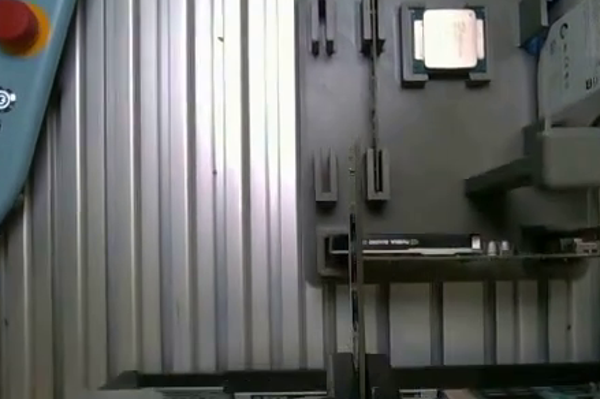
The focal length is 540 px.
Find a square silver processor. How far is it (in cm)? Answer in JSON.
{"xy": [447, 36], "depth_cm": 37.8}
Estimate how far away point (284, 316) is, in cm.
39.4
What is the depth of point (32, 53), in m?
0.358
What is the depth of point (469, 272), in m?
0.393
